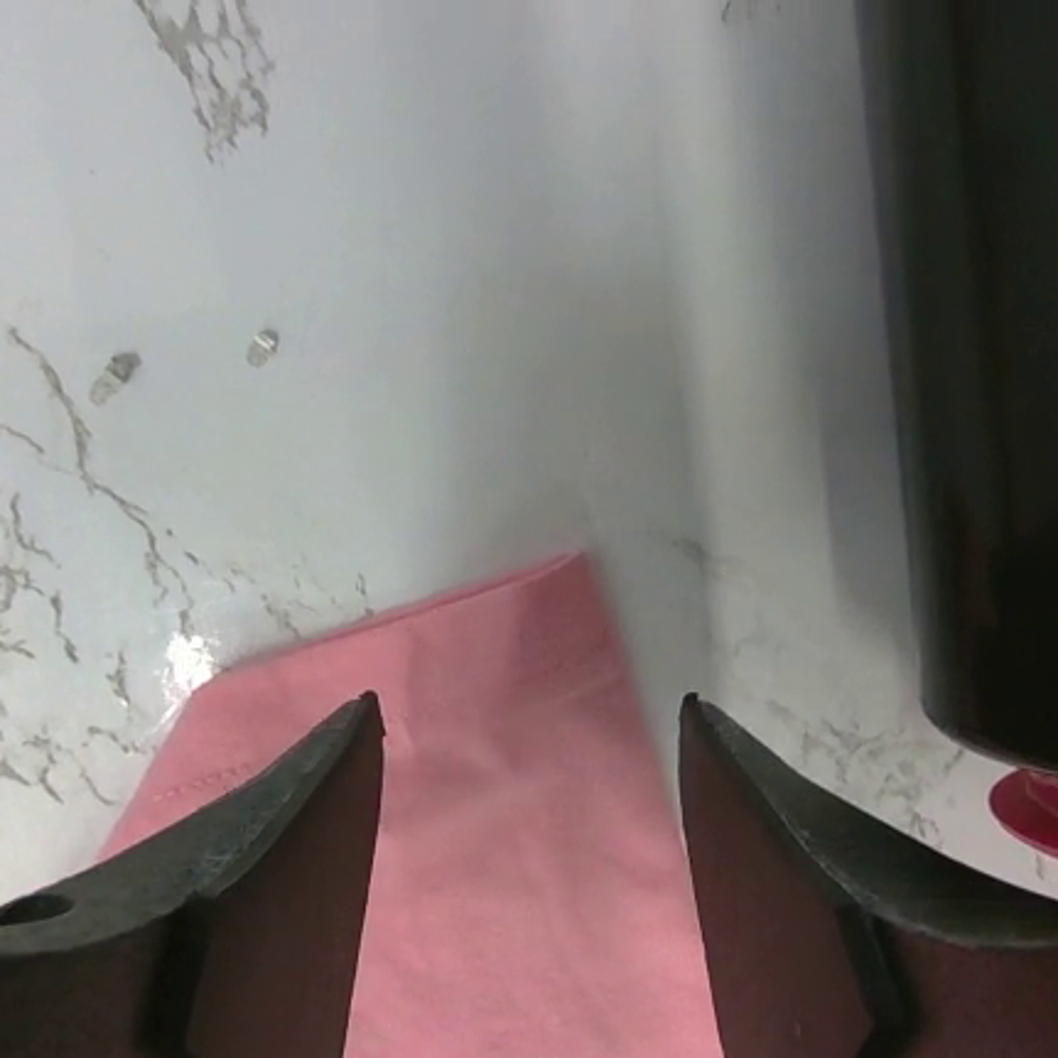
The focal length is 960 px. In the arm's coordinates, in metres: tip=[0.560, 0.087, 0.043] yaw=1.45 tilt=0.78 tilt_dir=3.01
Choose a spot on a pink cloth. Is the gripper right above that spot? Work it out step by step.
Pink cloth: at (531, 1024)
Spot straight below the gripper: (527, 701)
Gap right in the image ~ 0.001 m
Gap up in the image ~ -0.062 m
Image right, in the arm's axes = (cos(yaw), sin(yaw)) = (cos(1.45), sin(1.45)) = (0.121, 0.993)
Image up, in the arm's axes = (-sin(yaw), cos(yaw)) = (-0.993, 0.121)
Move = gap right * image right + gap up * image up = 0.001 * (0.121, 0.993) + (-0.062) * (-0.993, 0.121) = (0.062, -0.007) m
Target = tip + move = (0.560, 0.087) + (0.062, -0.007) = (0.622, 0.080) m
Distance to move = sqrt(0.062**2 + (-0.007)**2) = 0.062 m
Lined up (within 0.02 m)? 0.062 >= 0.02, so no
